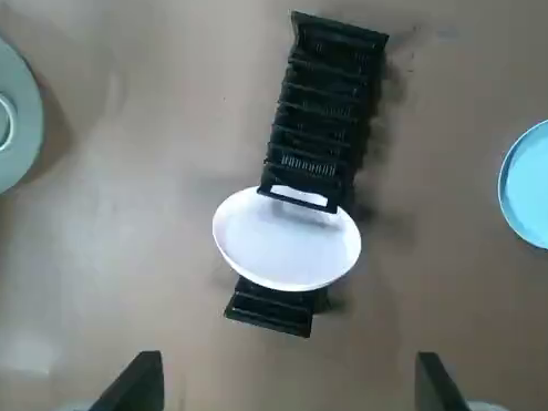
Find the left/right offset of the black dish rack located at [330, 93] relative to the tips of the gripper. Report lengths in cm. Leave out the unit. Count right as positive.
2.6

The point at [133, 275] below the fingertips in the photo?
no

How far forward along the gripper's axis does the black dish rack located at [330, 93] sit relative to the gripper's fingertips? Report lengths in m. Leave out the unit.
0.419

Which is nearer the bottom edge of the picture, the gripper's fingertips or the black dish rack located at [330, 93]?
the gripper's fingertips

